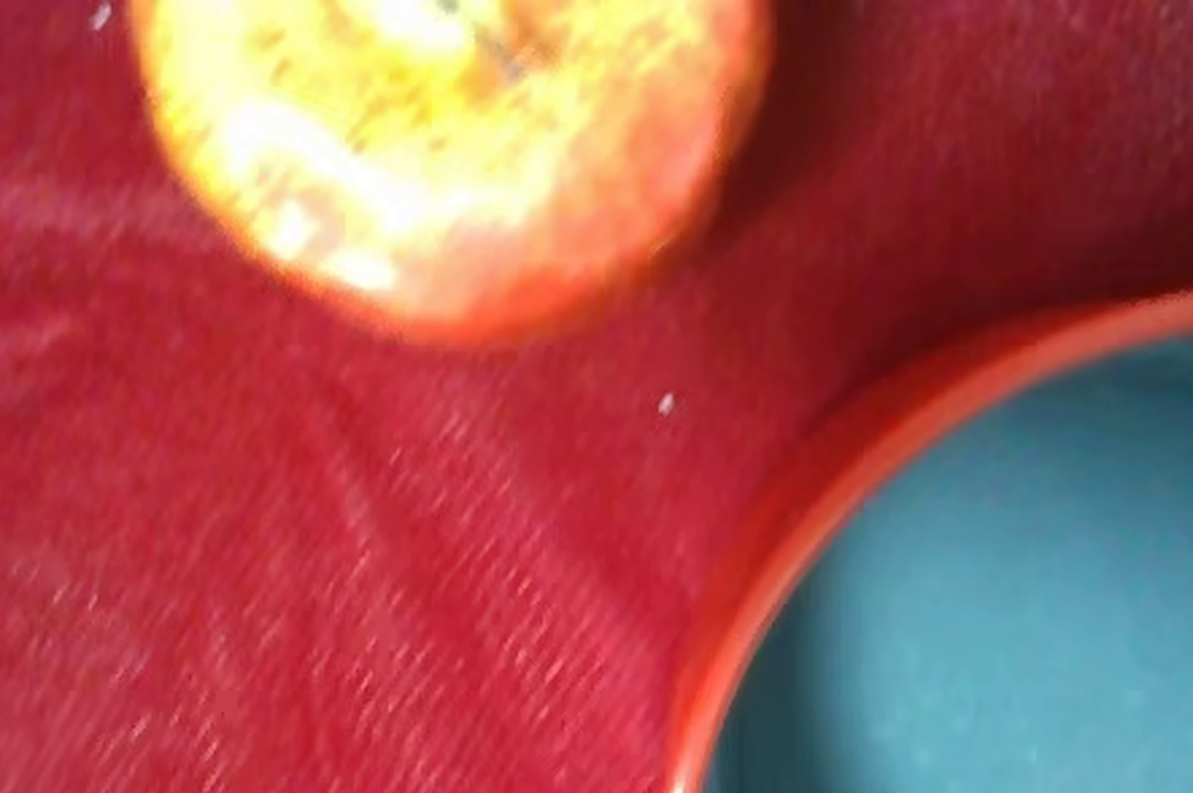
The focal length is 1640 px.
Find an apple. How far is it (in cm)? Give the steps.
Location: (465, 168)
Edge pixels: (179, 172), (722, 172)
Apparent size = 722 - 179 = 543 px
Real size: about 5.9 cm
Distance from the camera = focal length * real size / apparent size = 1640 * 5.9 / 543 = 17.8 cm
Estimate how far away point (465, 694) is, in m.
0.264
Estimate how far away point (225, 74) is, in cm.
17.3
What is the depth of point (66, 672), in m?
0.261
